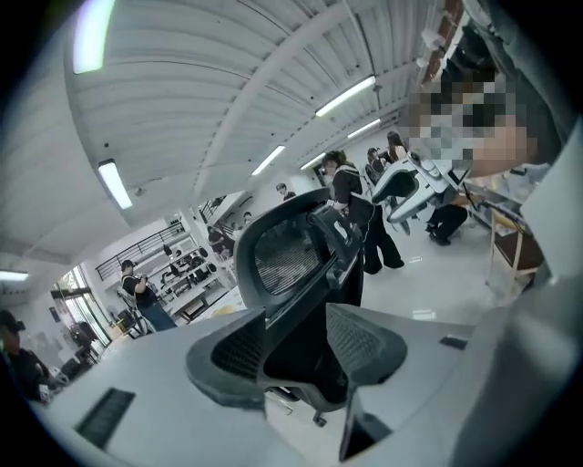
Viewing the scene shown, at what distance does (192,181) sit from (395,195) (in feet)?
12.508

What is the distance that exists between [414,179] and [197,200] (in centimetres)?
458.4

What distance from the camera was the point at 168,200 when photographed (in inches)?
109.33

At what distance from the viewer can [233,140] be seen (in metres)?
2.209

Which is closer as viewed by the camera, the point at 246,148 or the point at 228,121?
the point at 228,121

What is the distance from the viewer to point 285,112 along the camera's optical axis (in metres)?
2.083

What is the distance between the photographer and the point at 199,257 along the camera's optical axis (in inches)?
118.04

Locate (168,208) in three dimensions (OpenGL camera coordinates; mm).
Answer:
(-3322, 679, -2871)

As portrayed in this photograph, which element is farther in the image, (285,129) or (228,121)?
(285,129)

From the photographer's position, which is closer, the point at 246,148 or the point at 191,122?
the point at 191,122

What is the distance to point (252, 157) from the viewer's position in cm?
318.2

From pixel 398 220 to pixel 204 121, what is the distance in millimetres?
2492

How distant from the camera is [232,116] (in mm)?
1519

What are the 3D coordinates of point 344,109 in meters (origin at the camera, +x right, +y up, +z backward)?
(1.279, 3.090, -2.608)

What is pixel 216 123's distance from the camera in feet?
5.284

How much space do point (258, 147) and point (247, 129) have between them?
29.89 inches

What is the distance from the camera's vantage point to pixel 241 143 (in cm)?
243.1

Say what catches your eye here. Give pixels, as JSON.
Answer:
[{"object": "chair", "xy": [292, 259]}]
